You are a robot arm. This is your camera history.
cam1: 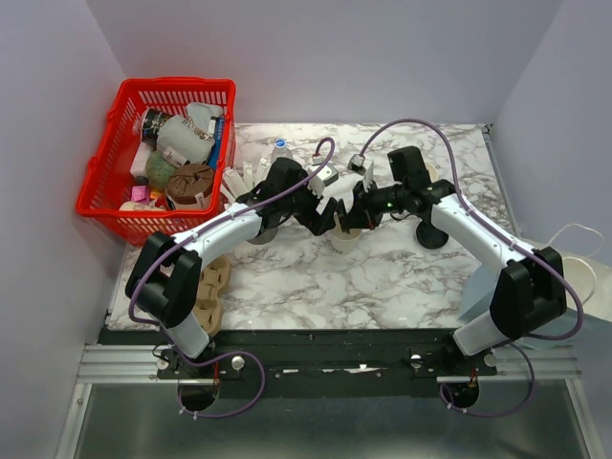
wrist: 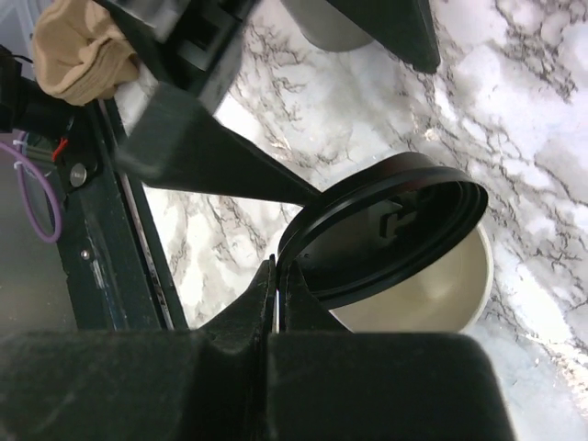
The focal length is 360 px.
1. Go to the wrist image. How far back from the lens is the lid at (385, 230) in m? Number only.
0.176
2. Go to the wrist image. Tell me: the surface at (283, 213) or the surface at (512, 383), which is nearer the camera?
surface at (512, 383)
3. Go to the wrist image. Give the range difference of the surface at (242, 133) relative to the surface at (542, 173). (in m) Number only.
0.110
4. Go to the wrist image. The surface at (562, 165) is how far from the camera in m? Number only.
0.247
